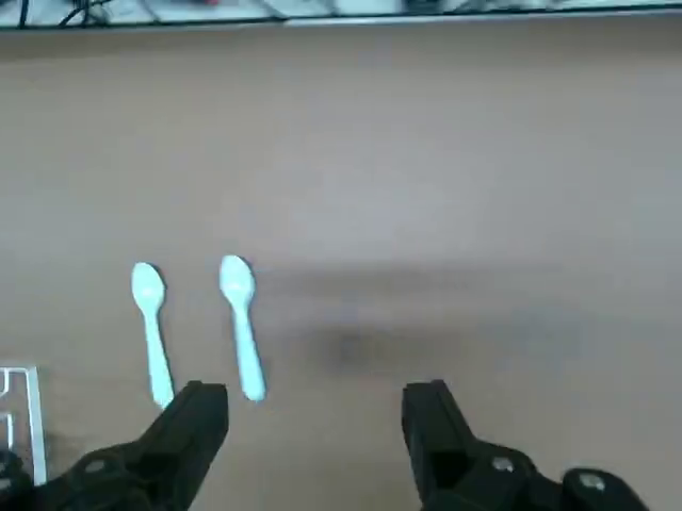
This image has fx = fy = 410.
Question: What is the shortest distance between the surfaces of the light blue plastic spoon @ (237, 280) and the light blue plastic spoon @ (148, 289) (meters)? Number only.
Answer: 0.060

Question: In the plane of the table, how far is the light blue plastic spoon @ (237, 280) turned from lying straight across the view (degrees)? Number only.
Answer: 85

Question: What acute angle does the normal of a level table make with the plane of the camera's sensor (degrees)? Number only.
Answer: 86

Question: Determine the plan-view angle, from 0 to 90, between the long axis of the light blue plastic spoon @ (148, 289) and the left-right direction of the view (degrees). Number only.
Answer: 82

